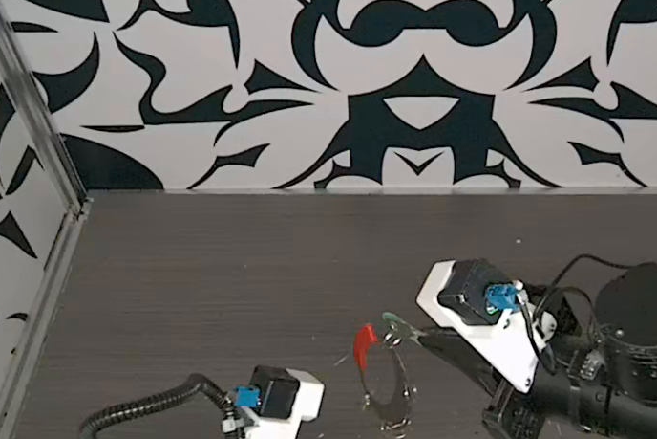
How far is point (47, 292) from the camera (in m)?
1.17
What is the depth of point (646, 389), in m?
0.38
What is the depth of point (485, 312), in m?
0.41
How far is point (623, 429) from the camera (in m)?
0.43
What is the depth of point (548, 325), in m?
0.47
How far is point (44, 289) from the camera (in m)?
1.17
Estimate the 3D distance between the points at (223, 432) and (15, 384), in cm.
70.4
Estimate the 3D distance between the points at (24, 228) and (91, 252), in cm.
11.2
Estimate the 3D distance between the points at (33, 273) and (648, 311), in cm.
108.2
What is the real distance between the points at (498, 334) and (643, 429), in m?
0.10
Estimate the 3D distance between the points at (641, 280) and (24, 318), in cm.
102.9
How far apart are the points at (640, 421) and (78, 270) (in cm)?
102.5
